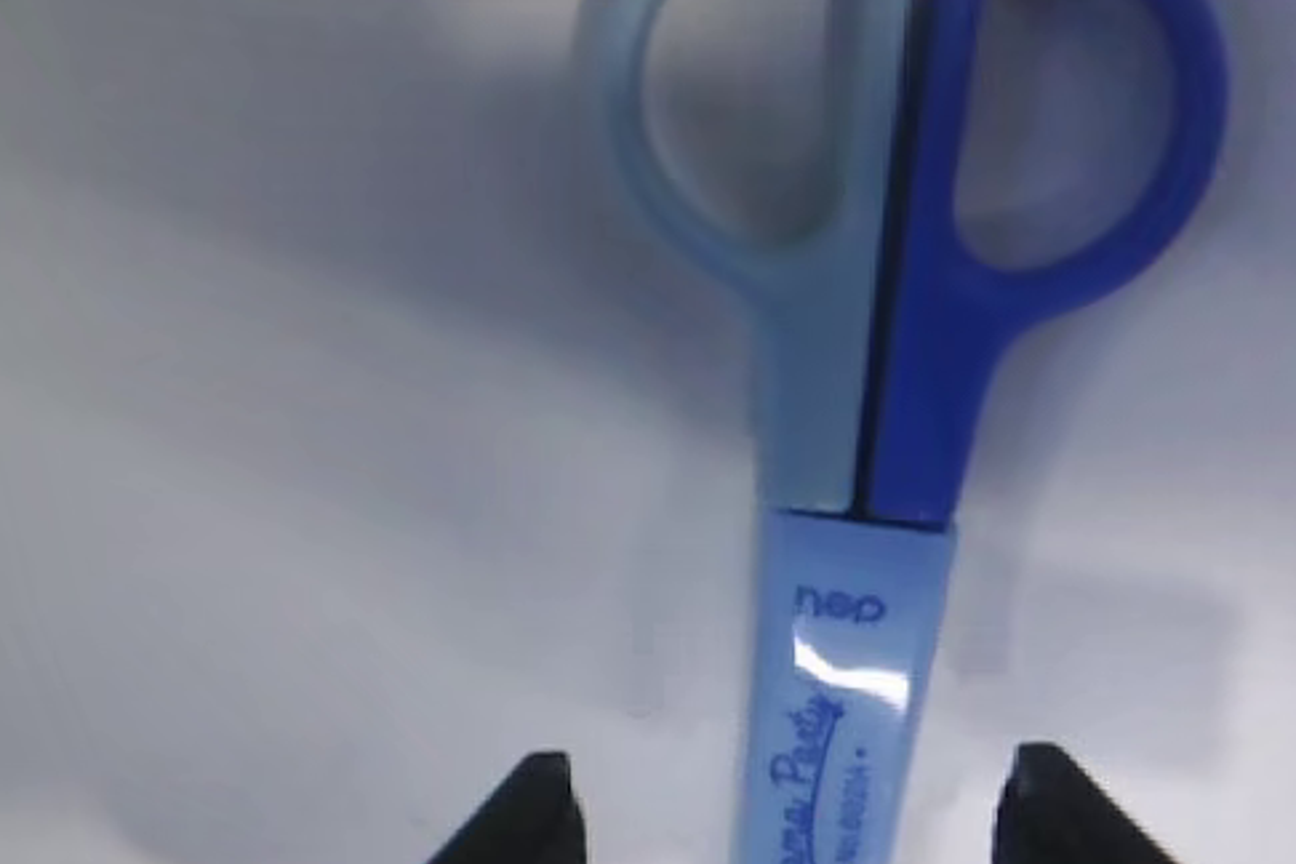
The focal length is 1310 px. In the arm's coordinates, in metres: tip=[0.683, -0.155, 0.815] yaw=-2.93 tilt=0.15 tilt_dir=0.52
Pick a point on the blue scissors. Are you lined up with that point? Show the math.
Blue scissors: at (870, 454)
Going straight down, the gripper lands at: (795, 710)
Error right in the picture: about 0.007 m
Error up in the picture: about 0.026 m
Picture right, in the arm's axes = (cos(yaw), sin(yaw)) = (cos(-2.93), sin(-2.93)) = (-0.978, -0.210)
Picture up, in the arm's axes = (-sin(yaw), cos(yaw)) = (0.210, -0.978)
Move = error right * picture right + error up * picture up = 0.007 * (-0.978, -0.210) + 0.026 * (0.210, -0.978) = (-0.001, -0.027) m
New position = tip + move = (0.683, -0.155) + (-0.001, -0.027) = (0.682, -0.182) m
Distance to move = sqrt((-0.001)^2 + (-0.027)^2) = 0.027 m
Lined up (within 0.02 m)? 0.027 >= 0.02, so no
